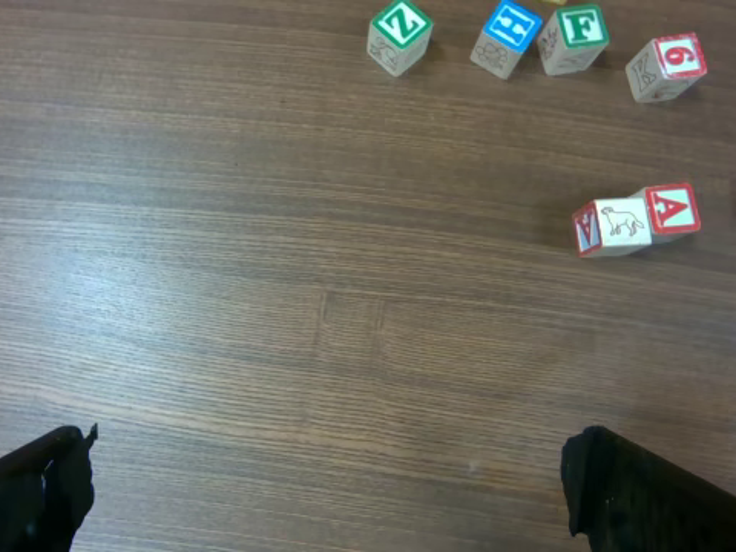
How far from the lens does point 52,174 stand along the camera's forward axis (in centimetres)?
32.0

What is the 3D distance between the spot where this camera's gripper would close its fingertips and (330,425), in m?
0.211

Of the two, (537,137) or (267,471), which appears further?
(537,137)

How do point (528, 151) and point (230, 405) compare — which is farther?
point (528, 151)

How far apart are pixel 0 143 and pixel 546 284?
0.376 meters

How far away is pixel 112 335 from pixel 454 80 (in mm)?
284

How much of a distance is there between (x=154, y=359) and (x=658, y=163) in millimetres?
355

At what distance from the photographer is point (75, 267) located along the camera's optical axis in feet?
1.009

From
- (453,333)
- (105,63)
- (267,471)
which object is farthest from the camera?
(105,63)

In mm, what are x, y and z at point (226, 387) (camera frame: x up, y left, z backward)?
(-68, 87, -299)

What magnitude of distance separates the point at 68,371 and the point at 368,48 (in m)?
0.291

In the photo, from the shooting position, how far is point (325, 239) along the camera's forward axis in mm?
322

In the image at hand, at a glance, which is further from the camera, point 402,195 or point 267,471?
point 402,195

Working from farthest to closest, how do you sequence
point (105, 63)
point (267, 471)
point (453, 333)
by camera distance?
1. point (105, 63)
2. point (453, 333)
3. point (267, 471)

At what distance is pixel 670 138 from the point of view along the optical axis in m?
0.351

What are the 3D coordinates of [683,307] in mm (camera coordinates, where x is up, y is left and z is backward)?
(-20, -200, -327)

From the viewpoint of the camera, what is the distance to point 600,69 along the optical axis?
360 mm

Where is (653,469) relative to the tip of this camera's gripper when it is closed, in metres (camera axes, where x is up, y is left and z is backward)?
(0.004, -0.051, 0.016)

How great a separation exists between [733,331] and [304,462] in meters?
0.280

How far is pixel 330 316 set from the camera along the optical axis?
311mm

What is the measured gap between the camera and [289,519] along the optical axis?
11.24 inches

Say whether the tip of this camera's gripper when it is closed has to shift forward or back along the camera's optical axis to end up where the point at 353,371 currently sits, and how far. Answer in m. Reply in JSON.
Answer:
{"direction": "forward", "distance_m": 0.210}

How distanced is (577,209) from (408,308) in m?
0.131

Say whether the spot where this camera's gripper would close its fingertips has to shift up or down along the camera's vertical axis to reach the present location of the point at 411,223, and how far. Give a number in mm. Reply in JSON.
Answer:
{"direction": "up", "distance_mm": 68}

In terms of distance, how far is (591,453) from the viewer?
0.096 metres

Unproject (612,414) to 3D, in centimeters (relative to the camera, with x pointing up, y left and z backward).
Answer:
(-8.4, -14.8, -31.0)

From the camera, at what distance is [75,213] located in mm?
315
